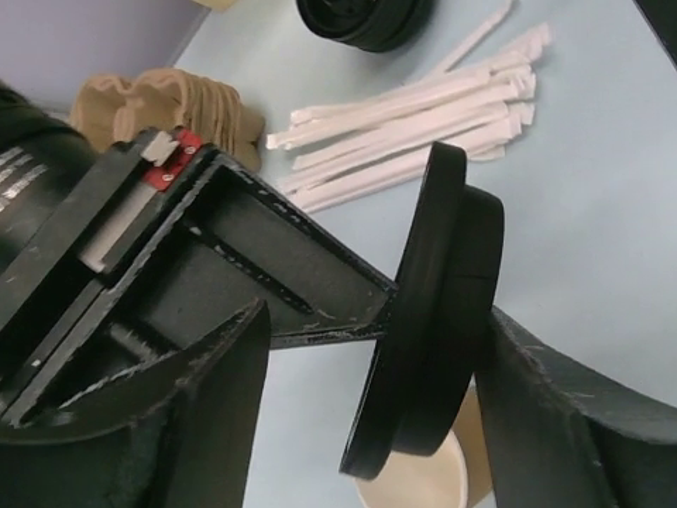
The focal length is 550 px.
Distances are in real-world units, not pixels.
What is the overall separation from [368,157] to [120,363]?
30.7cm

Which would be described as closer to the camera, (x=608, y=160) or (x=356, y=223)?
(x=608, y=160)

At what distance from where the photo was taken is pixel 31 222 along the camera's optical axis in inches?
6.76

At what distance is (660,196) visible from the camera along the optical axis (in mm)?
297

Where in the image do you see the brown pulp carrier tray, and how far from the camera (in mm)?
(158, 115), 552 mm

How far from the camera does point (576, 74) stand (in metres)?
0.333

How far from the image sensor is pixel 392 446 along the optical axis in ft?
0.423

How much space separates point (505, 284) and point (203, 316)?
0.814 feet

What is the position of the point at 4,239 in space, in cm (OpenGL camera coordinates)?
(-10.1, 0.5, -17.3)

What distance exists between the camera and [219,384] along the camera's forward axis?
0.350ft

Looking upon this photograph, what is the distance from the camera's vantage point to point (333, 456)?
494 mm

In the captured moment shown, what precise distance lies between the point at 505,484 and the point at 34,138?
173mm

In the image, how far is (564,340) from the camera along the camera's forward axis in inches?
13.31

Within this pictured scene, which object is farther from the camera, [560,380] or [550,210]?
[550,210]

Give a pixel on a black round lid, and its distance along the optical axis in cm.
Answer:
[433,305], 11.3 cm

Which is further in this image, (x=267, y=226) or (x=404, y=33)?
(x=404, y=33)

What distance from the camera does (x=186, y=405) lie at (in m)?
0.089

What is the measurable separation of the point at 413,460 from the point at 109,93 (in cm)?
47.2

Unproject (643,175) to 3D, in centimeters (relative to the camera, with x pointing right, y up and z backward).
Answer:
(17.6, 4.5, -30.4)
